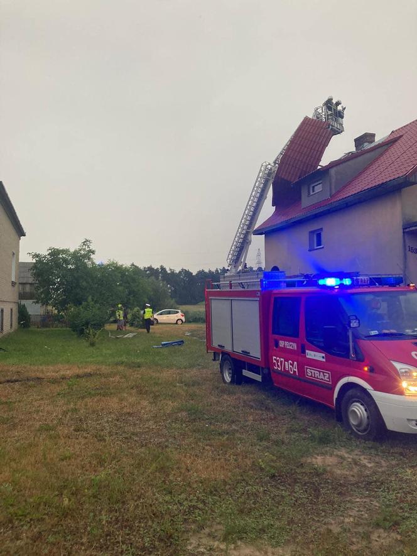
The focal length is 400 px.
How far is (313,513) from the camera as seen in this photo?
3.51m

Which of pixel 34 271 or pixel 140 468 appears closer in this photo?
pixel 140 468

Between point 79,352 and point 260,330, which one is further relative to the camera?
point 79,352

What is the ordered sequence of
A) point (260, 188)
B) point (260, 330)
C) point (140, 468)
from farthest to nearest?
point (260, 188) → point (260, 330) → point (140, 468)

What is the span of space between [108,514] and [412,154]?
42.5 feet

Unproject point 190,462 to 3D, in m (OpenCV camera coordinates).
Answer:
(-0.21, 2.12, 4.54)

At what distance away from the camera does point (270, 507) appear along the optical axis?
360cm

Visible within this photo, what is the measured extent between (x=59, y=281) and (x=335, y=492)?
2585 centimetres

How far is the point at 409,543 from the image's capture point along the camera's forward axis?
9.93 ft

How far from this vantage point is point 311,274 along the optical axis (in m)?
7.36

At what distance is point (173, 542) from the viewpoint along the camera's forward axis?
3098mm

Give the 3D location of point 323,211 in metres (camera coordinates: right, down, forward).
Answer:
(4.33, -2.50, 14.90)

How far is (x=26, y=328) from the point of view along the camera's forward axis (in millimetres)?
28766

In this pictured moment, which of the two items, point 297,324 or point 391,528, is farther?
point 297,324

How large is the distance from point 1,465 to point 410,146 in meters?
14.4

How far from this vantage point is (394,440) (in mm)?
5121

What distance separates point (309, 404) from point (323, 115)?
1890 centimetres

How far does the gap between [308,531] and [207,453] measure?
180cm

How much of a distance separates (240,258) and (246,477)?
16.9 metres

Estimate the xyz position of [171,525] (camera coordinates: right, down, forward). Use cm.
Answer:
(-31, 207, 332)

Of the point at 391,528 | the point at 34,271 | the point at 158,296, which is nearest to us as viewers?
the point at 391,528

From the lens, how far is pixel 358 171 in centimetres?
1525

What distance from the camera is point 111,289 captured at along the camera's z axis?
1038 inches
